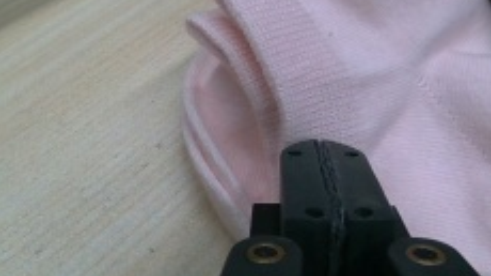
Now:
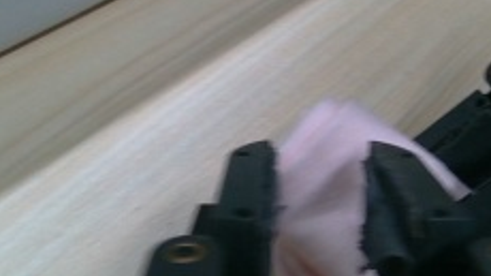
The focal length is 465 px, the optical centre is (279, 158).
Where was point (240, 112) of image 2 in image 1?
[145, 16]
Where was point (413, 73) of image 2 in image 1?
out of view
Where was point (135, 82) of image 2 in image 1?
out of view
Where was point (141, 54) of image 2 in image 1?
out of view
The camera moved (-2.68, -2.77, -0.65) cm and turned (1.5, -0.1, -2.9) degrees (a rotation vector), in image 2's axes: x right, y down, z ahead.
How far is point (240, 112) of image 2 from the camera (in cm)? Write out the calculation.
Match in image 1: (145, 16)
Lens distortion: small
With the camera's turn undone = (145, 16) rotated by (-1.5, 0.1, 2.9) degrees = (154, 23)
Shift in y = 23 - 112 = -89 px
Pixels from centre = 23 - 158 = -135 px
Depth = (focal length * move down - pixels from centre * move ahead) / shift = (465 * (-2.77) - (-135) * (-0.65)) / (-89) = (-1288.05 - 87.75) / (-89) = -1375.8 / (-89) = 15.5 cm
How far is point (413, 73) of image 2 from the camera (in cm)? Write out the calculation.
Match in image 1: out of view, so can't triangulate
Depth by eye ≈ 17.7 cm
